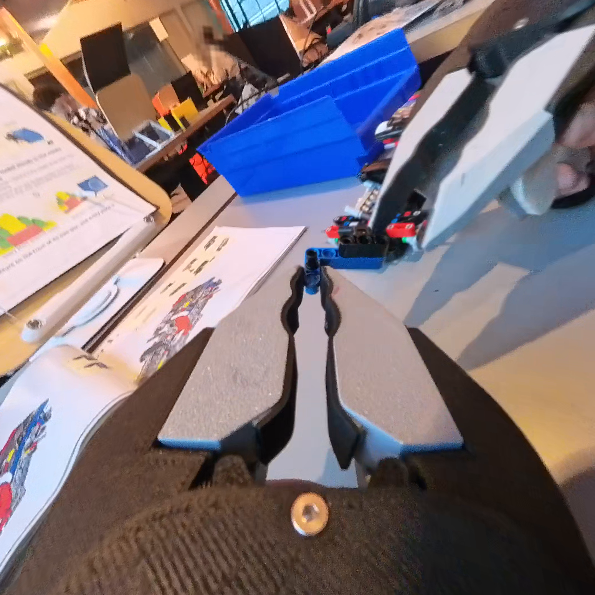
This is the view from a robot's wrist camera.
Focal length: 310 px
[request] Estimate depth: pixel (229, 172).
[reply] 53.0 cm
[request] How much is the distance from pixel (229, 172) to pixel (281, 411)?
[reply] 52.8 cm
[request] which one closer to camera, pixel (411, 336) or pixel (486, 96)?
[reply] Pixel (411, 336)
[request] Of pixel (531, 452) and pixel (536, 246), which has the smaller depth?
[reply] Pixel (531, 452)
[request] Given 4 cm, is pixel (364, 450) nearer the camera than that? Return a boolean.
[reply] False
[request] What's the distance to pixel (281, 411) from the camera position?
[reply] 7.1 cm
[request] What's the as-the-crow-flies distance from pixel (486, 96) to pixel (411, 336)?
[reply] 15.0 cm
[request] how far away is pixel (364, 450) from pixel (536, 246)
[reply] 20.6 cm
